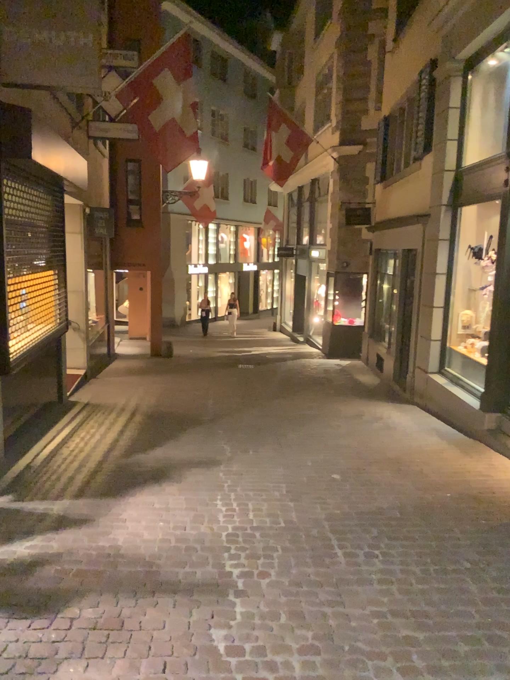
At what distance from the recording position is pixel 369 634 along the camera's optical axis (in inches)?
104

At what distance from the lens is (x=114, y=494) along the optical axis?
14.1 ft

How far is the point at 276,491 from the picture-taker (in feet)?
14.8

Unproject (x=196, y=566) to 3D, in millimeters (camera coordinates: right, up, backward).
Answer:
(-329, -1336, -3236)

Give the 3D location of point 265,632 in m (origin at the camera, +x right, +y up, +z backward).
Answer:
(0.05, -1.40, -2.64)

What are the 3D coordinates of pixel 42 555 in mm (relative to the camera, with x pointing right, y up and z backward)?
(-1231, -1296, -3289)

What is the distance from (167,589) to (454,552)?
1.78m

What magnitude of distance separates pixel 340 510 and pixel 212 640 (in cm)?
180

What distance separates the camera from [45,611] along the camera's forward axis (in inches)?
107

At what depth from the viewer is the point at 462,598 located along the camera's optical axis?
299cm

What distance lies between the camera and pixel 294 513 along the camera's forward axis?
13.4 ft

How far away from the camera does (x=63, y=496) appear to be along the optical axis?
422 cm

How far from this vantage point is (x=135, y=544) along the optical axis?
3.46 meters

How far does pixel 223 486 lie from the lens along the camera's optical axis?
15.0ft
